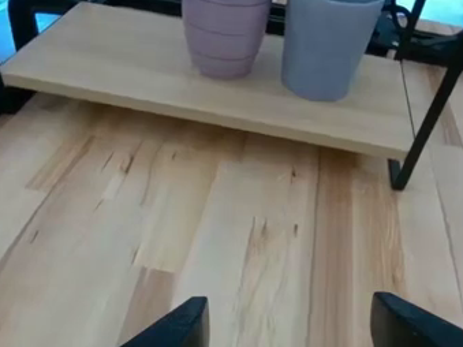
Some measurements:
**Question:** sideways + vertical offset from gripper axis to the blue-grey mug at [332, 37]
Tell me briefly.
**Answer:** 6.4 centimeters to the right and 8.8 centimeters up.

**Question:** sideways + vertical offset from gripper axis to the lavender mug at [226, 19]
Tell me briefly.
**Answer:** 3.1 centimeters to the left and 10.4 centimeters up.

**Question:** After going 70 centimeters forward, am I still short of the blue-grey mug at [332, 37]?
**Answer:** Nope.

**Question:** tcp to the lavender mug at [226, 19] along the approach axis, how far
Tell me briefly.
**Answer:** Roughly 34.3 centimeters ahead of the tips.

